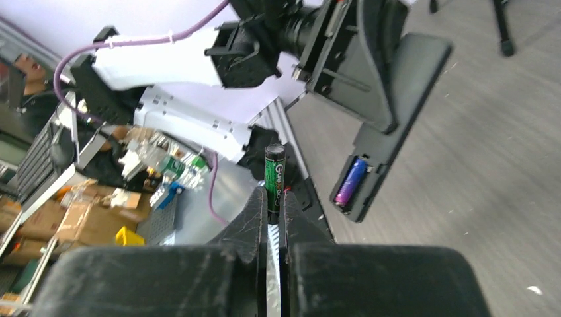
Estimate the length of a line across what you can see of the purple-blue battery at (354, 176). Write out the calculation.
Physical size ≈ 4.6 cm
Endpoints: (339, 206), (364, 159)
Size in the image = √((364 - 339)² + (206 - 159)²) = 53 px
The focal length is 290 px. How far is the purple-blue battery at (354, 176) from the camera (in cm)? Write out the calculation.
Depth = focal length × physical size / size in the image = 290 × 4.6 / 53 = 25.2 cm
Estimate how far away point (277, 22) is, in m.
0.31
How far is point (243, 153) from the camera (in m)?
0.52
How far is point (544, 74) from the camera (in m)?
0.40
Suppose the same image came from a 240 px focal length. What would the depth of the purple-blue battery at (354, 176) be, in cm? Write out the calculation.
Depth = focal length × physical size / size in the image = 240 × 4.6 / 53 = 20.8 cm
